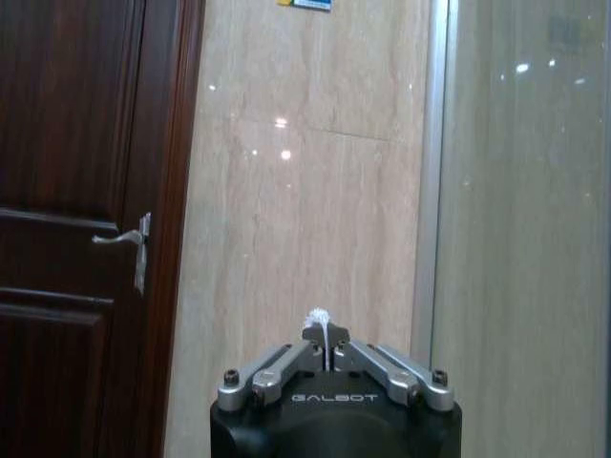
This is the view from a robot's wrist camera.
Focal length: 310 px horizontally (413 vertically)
Query: Tell me whether the spot at (322, 394) is closer to the camera than the spot at (344, 93).
(A) No
(B) Yes
Result: B
Query: What's the depth of the spot at (49, 235) in this frame?
(A) 43.9cm
(B) 73.4cm
Result: B
Query: How far does the spot at (416, 383) lie from the point of view of this shot?
(A) 11.9cm
(B) 18.3cm
(C) 28.2cm
(D) 7.7cm
Result: A
Query: the depth at the spot at (297, 20)?
(A) 68.9cm
(B) 35.0cm
Result: A
Query: camera distance: the spot at (383, 423) less than the spot at (405, 312)?
(A) No
(B) Yes
Result: B
Query: Find the real distance, not the image one, between the spot at (322, 394) and the spot at (405, 312).
(A) 38.9cm
(B) 58.3cm
Result: B
Query: I need the actual distance from the spot at (49, 235) to the spot at (383, 423), not the on-screen one.
(A) 50.4cm
(B) 28.0cm
(C) 90.7cm
Result: C
